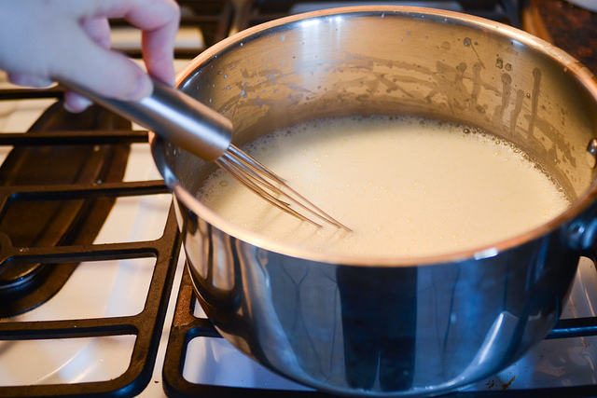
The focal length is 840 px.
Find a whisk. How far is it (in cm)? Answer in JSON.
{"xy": [211, 144], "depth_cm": 47.2}
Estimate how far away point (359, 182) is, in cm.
65.2
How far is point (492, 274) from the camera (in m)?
0.412
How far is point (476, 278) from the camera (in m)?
0.410
